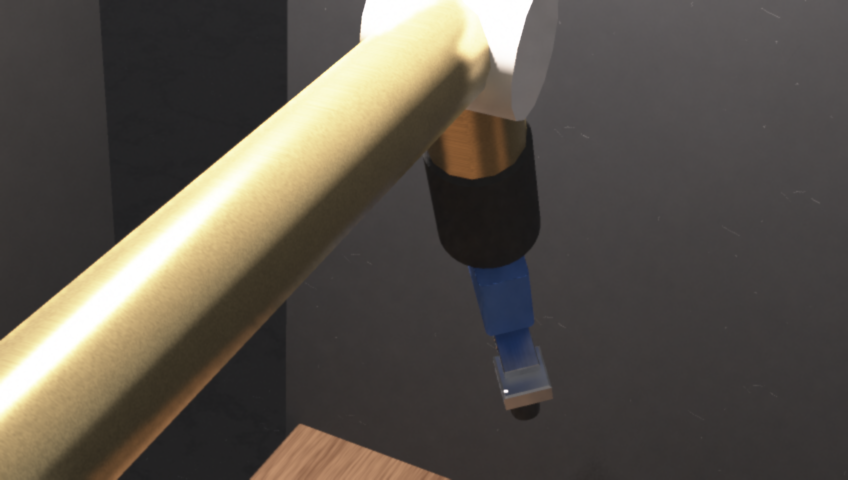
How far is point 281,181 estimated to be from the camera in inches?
18.86

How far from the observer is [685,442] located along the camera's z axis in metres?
1.02

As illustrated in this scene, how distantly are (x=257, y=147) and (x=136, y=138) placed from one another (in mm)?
2281

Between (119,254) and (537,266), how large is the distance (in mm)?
589

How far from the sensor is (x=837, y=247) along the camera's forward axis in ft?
2.96

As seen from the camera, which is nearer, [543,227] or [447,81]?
[447,81]

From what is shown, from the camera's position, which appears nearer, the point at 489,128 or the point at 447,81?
the point at 447,81

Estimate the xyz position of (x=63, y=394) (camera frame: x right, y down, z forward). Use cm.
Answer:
(-8.3, 3.6, 37.7)

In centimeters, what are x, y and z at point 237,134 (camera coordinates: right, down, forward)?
(-31.4, -17.8, 275.6)

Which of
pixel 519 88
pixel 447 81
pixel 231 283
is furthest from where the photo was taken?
pixel 519 88

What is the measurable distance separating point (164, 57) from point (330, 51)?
2.03 metres

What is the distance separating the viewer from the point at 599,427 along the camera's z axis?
1.04 metres

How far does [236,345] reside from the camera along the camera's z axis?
17.57 inches

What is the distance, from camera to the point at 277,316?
7.660 ft

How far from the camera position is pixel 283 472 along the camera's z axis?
1122mm

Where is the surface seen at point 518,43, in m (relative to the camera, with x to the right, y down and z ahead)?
(0.035, -0.074, 0.613)

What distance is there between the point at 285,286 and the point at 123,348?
8.0 cm

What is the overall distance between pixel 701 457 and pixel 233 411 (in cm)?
121.9

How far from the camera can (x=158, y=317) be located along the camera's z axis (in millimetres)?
411

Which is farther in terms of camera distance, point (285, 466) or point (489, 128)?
point (285, 466)

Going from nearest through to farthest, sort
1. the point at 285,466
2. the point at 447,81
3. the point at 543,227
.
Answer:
the point at 447,81 < the point at 543,227 < the point at 285,466

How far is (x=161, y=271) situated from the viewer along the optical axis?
0.42 metres

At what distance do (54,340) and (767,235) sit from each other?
59.8 centimetres
